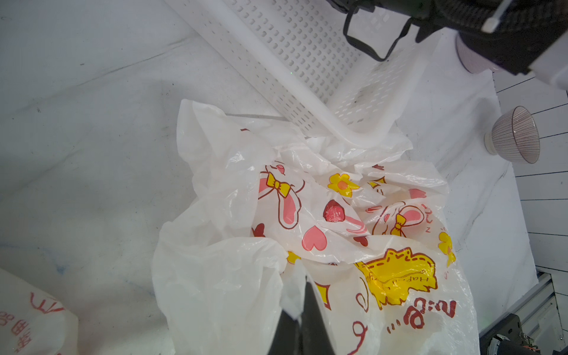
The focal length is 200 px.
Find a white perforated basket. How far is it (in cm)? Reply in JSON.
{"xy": [342, 94], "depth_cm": 29.4}
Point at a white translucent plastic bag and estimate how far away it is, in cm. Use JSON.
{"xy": [365, 205], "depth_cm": 25.7}
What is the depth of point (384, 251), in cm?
22.1
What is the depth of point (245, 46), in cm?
14.7
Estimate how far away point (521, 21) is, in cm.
12.5
